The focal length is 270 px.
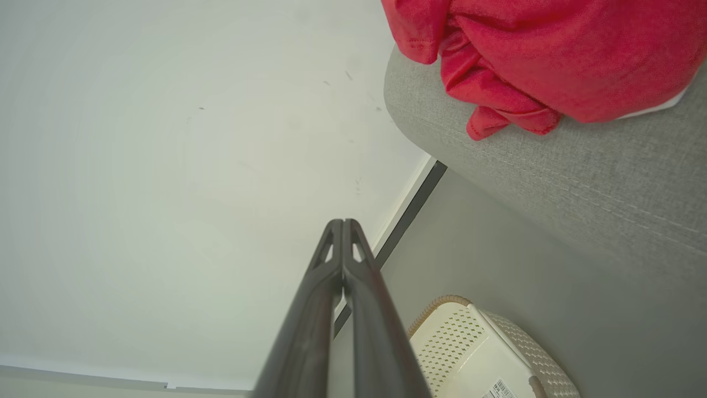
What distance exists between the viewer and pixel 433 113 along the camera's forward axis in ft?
0.94

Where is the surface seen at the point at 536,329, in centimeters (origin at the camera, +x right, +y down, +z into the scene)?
(29.4, 17.5, 42.2)

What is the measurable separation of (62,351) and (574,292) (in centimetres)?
130.7

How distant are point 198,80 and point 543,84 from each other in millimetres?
561

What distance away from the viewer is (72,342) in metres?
0.75

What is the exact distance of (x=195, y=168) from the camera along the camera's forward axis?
1.879ft

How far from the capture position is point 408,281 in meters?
0.74

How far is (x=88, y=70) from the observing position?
1.450ft

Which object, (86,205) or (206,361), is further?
(206,361)

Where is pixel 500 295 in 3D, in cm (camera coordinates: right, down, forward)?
(27.3, 13.9, 49.4)

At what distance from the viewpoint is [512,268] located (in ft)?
1.59

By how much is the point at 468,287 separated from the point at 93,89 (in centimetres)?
81.1

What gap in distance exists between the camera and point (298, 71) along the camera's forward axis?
517 mm

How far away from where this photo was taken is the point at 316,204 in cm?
68.2

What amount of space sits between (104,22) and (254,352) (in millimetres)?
955

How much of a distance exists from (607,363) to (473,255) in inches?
10.78

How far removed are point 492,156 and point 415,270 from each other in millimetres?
542

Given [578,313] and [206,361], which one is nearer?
[578,313]

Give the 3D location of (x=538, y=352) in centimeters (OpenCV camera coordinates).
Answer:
(26.0, 18.6, 36.8)

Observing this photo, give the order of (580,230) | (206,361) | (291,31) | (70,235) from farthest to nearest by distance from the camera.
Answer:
1. (206,361)
2. (70,235)
3. (291,31)
4. (580,230)

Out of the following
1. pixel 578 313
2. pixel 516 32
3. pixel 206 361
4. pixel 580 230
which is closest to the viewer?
pixel 516 32

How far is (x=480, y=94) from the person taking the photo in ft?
0.52

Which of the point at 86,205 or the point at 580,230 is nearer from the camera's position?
the point at 580,230
